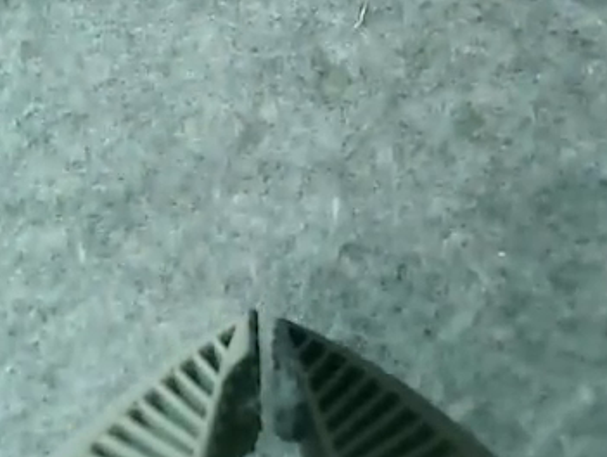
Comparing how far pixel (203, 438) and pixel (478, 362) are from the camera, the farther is pixel (478, 362).
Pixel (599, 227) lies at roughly 6.4 inches from the camera.
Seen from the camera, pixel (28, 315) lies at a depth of 6.3 inches.
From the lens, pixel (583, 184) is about 6.5 inches away.
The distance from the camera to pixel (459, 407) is 6.0 inches.
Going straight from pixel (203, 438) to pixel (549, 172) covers 3.9 inches.
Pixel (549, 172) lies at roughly 6.5 inches from the camera.
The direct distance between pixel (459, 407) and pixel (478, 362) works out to 0.4 inches.
